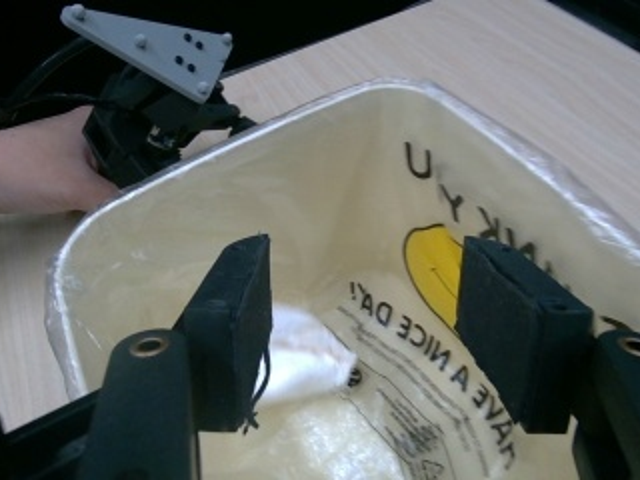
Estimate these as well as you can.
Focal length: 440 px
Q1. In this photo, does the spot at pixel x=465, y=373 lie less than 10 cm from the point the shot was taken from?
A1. no

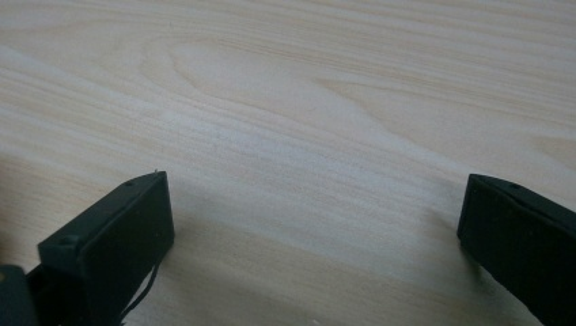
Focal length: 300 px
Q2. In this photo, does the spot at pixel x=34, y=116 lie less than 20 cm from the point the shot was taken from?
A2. yes

